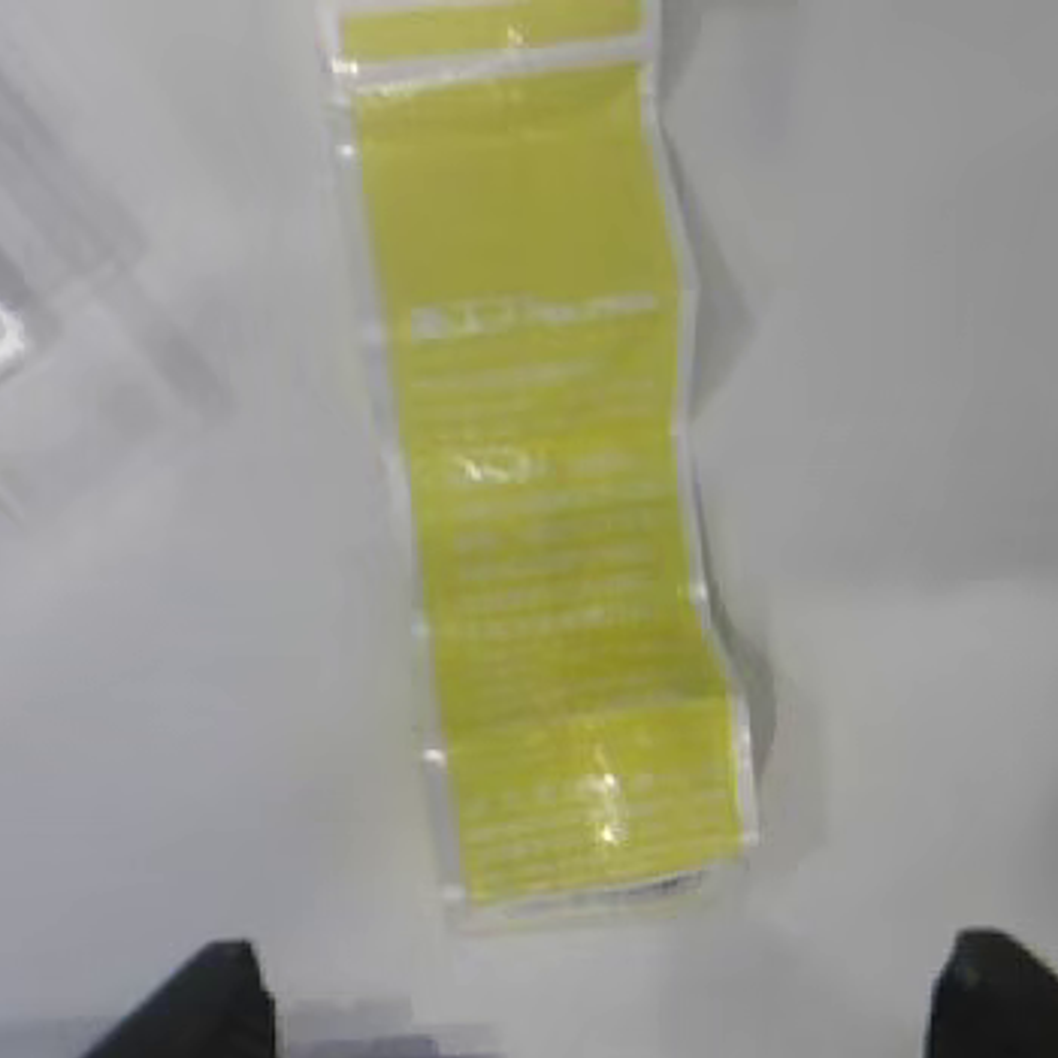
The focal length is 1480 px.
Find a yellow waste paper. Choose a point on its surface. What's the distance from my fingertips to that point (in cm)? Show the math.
Where the fingertips would meet: at (596, 979), depth ≈ 12.1 cm
Yellow waste paper: at (545, 515), depth ≈ 18.4 cm
Ahead = object depth − fingertip depth = 18.4 − 12.1 = 6.3 cm
Right of the fingertips ≈ -0.7 cm
Down from the fingertips ≈ -4.5 cm
Straight-line distance = √(ahead² + right² + down²) = √(6.3² + (-0.7)² + (-4.5)²) = 7.8 cm
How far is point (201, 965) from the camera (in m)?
0.11
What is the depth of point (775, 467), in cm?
19.1
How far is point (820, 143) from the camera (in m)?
0.18
